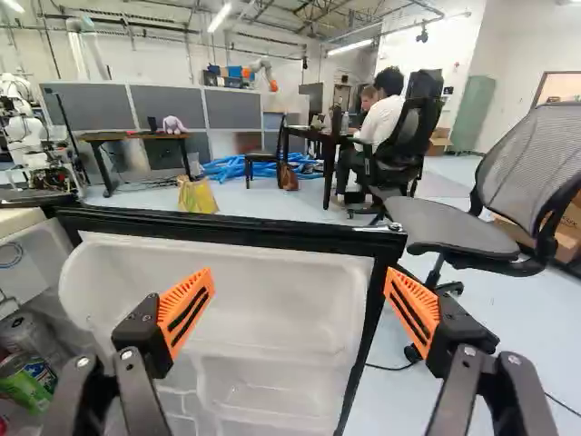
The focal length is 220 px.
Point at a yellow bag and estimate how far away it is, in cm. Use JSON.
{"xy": [196, 197], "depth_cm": 209.4}
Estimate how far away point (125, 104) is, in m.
2.61
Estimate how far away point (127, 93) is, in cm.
258.6
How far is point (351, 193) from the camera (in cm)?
253.8
